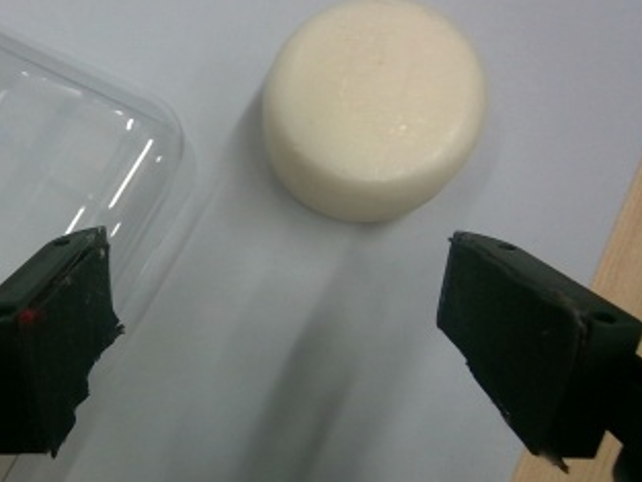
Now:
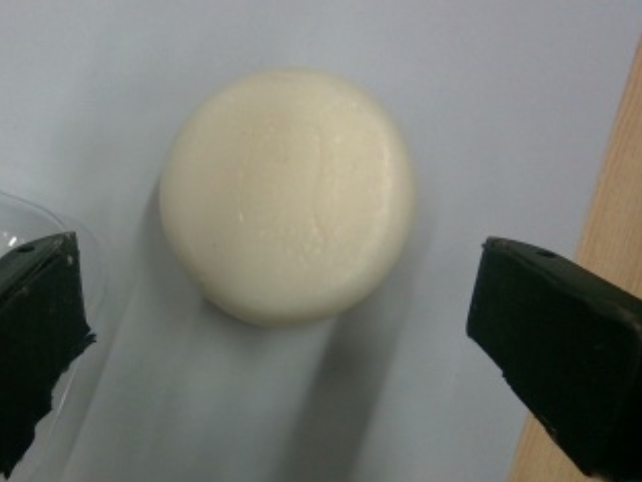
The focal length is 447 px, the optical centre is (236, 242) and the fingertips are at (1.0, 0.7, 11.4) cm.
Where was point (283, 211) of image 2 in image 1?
[374, 101]
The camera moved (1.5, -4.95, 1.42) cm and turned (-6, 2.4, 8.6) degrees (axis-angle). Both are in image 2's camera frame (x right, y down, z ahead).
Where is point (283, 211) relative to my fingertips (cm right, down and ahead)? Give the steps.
In image 1: (374, 101)
Lens distortion: small
With the camera's turn undone = (374, 101) rotated by (6, -2.4, -8.6) degrees = (332, 31)
Disparity in y = 31 - 211 = -180 px
Pixels from centre = 31 - 242 = -211 px
Depth = (focal length × move down - pixels from centre × move ahead) / disparity = (447 × (-4.95) - (-211) × 1.42) / (-180) = (-2212.65 - (-299.62)) / (-180) = -1913.03 / (-180) = 10.6 cm
Right of the camera = (x - centre x) × depth / focal length = (283 - 236) × 10.6 / 447 = 1.1 cm
Down from the camera = (y - centre y) × depth / focal length = (211 - 242) × 10.6 / 447 = -0.7 cm
From the fingertips = (right, down, depth) - fingertips = (1.1, -0.7, 10.6) - (1.0, 0.7, 11.4) = (0.1, -1.4, -0.8) cm
Between the fingers? maybe
